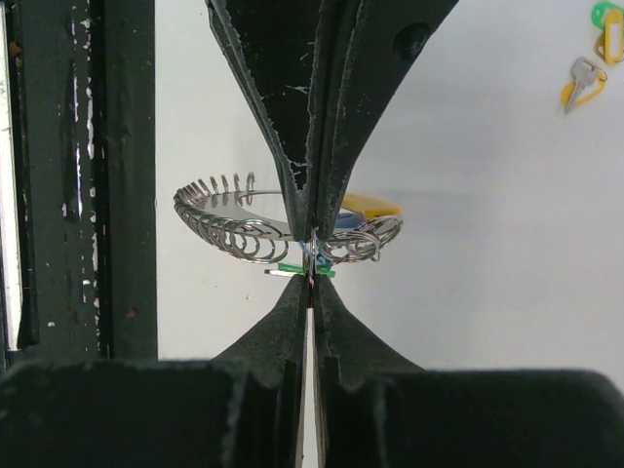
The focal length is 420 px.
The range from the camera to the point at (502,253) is 0.399 m.
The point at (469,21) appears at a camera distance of 0.352 m.
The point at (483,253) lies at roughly 0.393 m from the camera.
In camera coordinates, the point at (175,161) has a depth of 0.306 m.
